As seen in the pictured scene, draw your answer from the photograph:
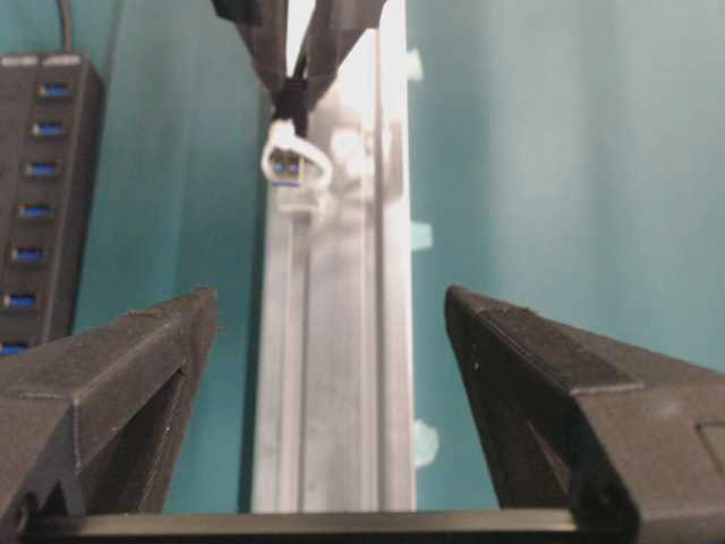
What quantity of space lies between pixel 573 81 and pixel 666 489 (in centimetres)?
31.5

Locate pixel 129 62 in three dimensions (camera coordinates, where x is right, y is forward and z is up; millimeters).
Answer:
(-107, 367, 103)

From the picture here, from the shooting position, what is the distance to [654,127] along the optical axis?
34.2 centimetres

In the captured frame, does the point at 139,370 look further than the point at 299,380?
No

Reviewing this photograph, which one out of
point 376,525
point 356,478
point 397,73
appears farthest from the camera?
point 397,73

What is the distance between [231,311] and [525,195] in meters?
0.14

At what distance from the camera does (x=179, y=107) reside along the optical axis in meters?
0.36

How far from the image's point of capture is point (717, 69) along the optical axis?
1.154 feet

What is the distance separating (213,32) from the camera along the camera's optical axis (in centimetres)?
37.1

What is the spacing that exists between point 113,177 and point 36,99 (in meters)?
0.05

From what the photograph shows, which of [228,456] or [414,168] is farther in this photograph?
[414,168]

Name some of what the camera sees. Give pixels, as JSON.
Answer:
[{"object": "ring", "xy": [298, 160]}]

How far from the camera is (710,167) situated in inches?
13.13

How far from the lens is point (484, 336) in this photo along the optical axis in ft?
0.41

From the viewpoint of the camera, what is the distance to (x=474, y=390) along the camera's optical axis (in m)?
0.14

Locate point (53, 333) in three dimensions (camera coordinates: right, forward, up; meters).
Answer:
(-0.120, 0.304, -0.028)

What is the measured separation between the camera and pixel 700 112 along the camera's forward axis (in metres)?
0.34

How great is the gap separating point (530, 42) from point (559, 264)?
4.72 inches
